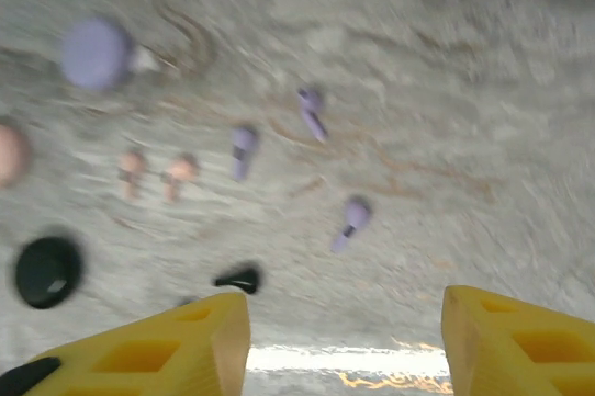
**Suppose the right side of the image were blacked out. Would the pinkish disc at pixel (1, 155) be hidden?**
no

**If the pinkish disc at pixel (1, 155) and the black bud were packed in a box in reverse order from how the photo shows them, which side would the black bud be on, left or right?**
left

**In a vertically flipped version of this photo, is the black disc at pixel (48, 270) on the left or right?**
left

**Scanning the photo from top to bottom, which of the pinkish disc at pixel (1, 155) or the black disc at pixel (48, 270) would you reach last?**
the black disc

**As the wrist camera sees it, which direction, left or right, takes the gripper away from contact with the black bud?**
right

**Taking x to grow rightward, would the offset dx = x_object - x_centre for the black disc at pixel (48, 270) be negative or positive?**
negative

